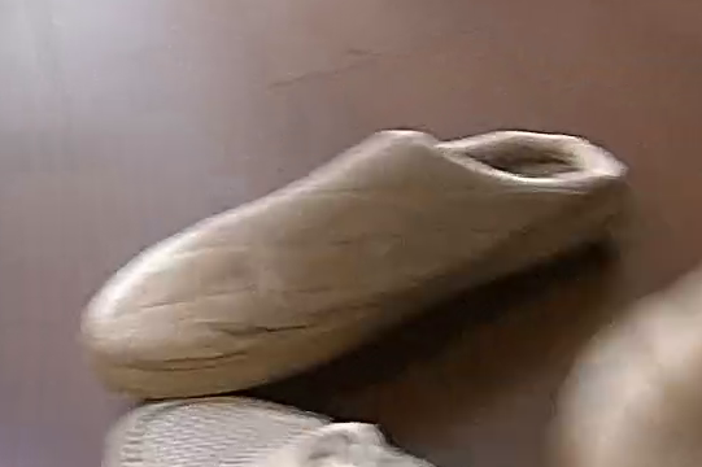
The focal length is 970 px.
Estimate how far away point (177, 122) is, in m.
0.613
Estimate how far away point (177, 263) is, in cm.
41.8
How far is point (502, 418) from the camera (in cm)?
43.0
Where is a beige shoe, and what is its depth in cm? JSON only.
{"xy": [273, 287], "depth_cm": 41.8}
